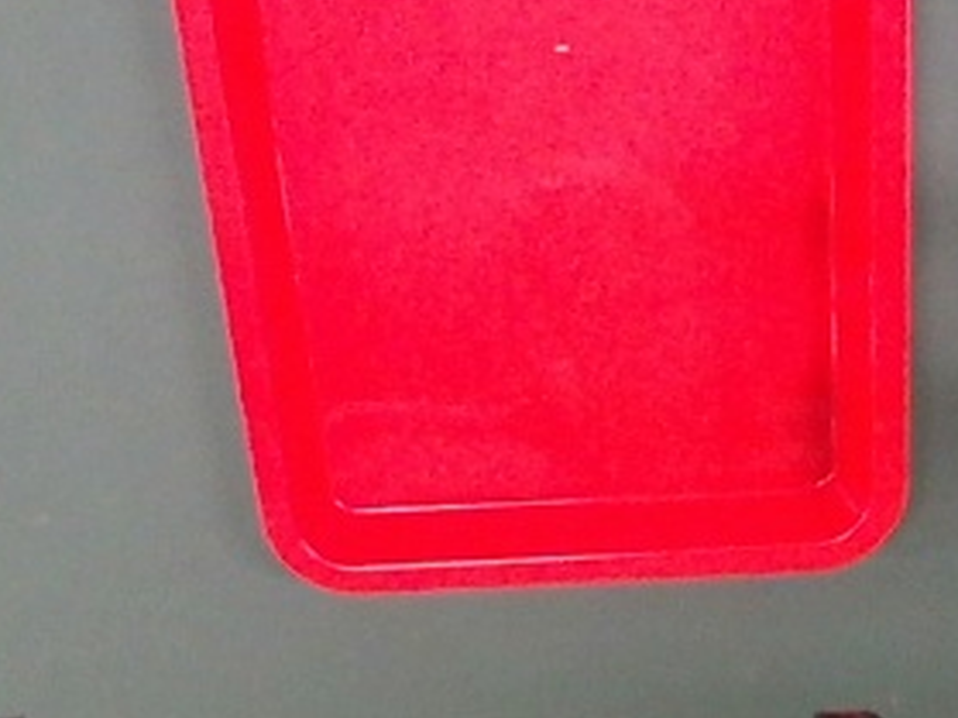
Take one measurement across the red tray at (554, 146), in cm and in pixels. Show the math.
Real span ≈ 26.8 cm
Edge pixels: (201, 163), (907, 128)
Span in pixels = √((907 − 201)² + (163 − 128)²) = 707 px
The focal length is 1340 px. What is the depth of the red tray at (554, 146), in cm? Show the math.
Depth = focal length × real span / span in pixels = 1340 × 26.8 / 707 = 50.8 cm
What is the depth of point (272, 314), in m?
0.539
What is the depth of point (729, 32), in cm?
50.2
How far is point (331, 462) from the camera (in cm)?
57.2
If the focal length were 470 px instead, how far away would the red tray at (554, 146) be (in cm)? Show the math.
Depth = focal length × real span / span in pixels = 470 × 26.8 / 707 = 17.8 cm
